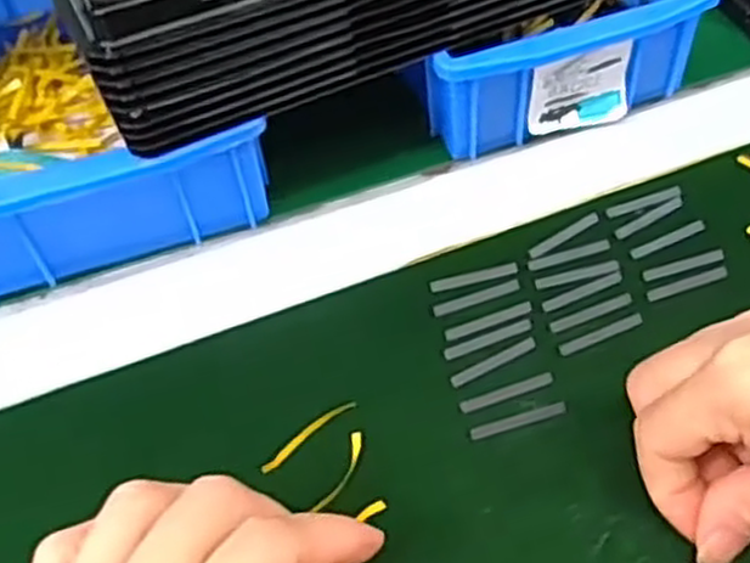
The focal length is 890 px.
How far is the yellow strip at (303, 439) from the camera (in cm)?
31.4
